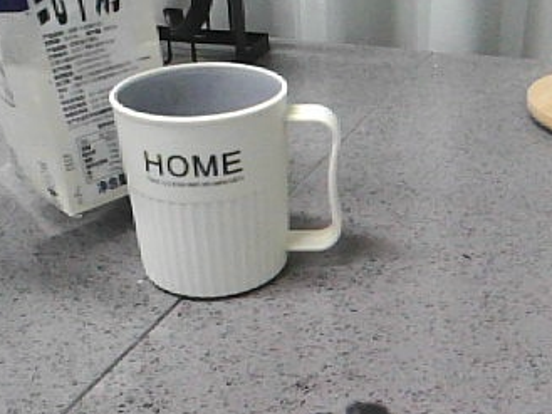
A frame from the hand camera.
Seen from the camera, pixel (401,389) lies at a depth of 33.9 cm.
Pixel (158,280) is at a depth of 41.7 cm.
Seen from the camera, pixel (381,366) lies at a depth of 35.3 cm.
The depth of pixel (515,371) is 34.5 cm.
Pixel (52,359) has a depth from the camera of 37.3 cm.
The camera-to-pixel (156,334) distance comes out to 38.5 cm.
